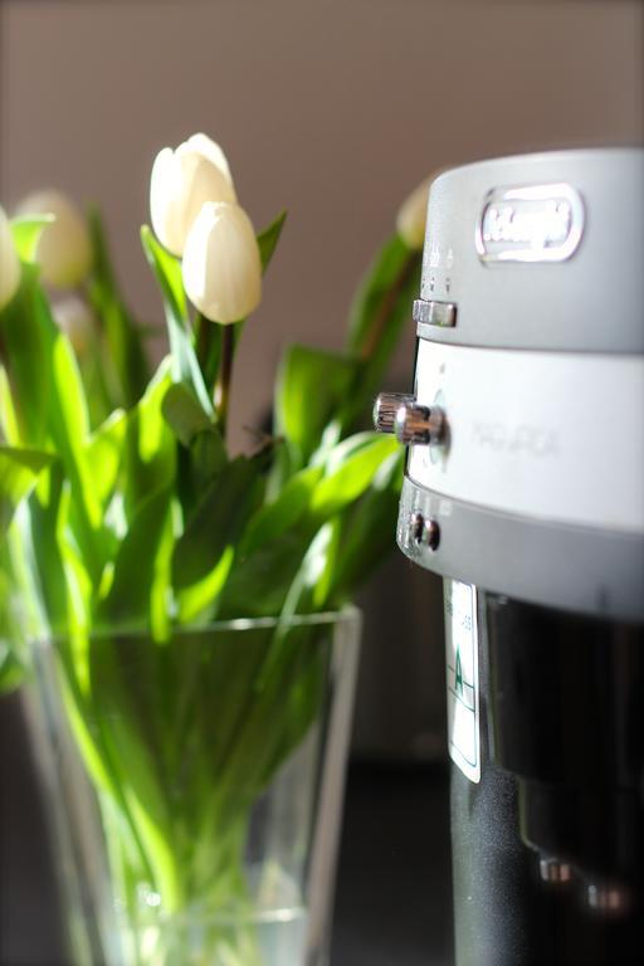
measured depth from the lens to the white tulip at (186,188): 81.4 centimeters.
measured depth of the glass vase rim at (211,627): 89.8 centimeters.
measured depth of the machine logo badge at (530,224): 63.0 centimeters.
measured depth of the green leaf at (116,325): 103.4 centimeters.
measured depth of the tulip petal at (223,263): 80.1 centimeters.
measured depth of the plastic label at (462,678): 68.9 centimeters.
